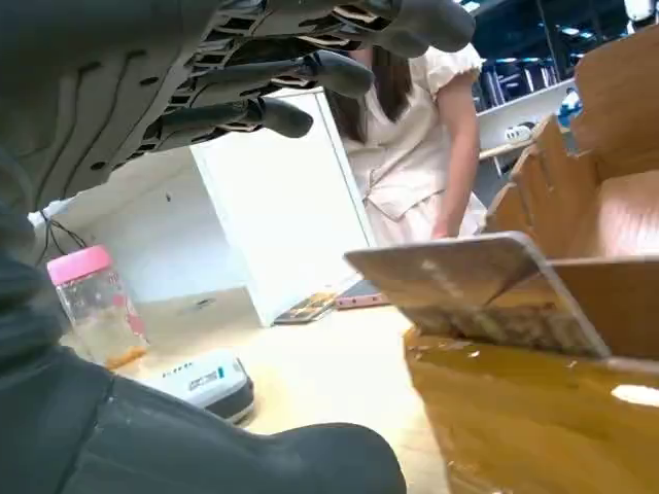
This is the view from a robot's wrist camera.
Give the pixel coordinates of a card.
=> x=476, y=291
